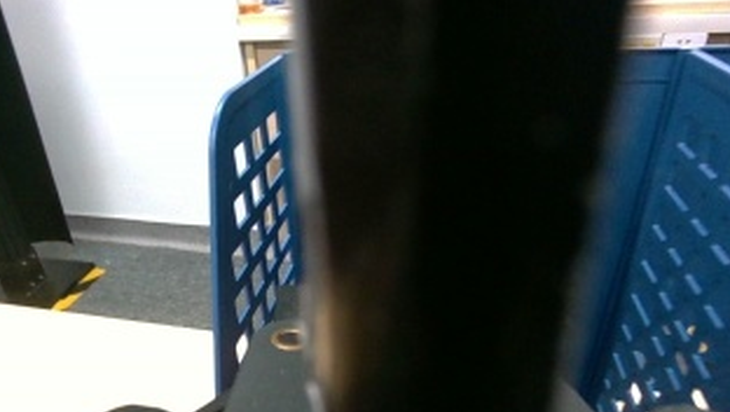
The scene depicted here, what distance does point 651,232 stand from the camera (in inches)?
8.95

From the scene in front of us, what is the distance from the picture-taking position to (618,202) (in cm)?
24.4

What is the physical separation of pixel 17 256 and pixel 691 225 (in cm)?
166.9

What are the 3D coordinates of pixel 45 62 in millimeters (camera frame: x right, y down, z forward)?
(-965, -437, 1454)

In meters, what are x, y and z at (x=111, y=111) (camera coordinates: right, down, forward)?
(-0.784, -0.293, 1.503)

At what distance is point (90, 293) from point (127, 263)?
0.17 metres

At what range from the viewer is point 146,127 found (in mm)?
1512

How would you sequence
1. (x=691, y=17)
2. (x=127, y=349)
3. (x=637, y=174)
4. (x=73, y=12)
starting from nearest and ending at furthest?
(x=637, y=174) < (x=127, y=349) < (x=691, y=17) < (x=73, y=12)

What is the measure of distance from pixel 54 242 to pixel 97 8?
77.8 cm

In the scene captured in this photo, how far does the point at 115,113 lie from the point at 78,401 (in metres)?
1.31

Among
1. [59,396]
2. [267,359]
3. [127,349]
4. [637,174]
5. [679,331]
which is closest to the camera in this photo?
[267,359]

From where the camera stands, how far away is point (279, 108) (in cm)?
20.8

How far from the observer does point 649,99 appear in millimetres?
222

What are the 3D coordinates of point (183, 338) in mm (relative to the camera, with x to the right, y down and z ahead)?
(-169, 123, 453)

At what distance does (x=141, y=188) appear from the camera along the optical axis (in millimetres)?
1621

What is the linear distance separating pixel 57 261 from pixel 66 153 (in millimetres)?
362

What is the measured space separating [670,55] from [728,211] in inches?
2.96

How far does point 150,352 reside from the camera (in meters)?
0.44

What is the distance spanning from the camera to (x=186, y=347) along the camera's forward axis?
0.44 metres

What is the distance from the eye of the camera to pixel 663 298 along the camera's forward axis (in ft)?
0.70

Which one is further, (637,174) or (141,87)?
(141,87)

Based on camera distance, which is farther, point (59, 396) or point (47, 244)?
point (47, 244)
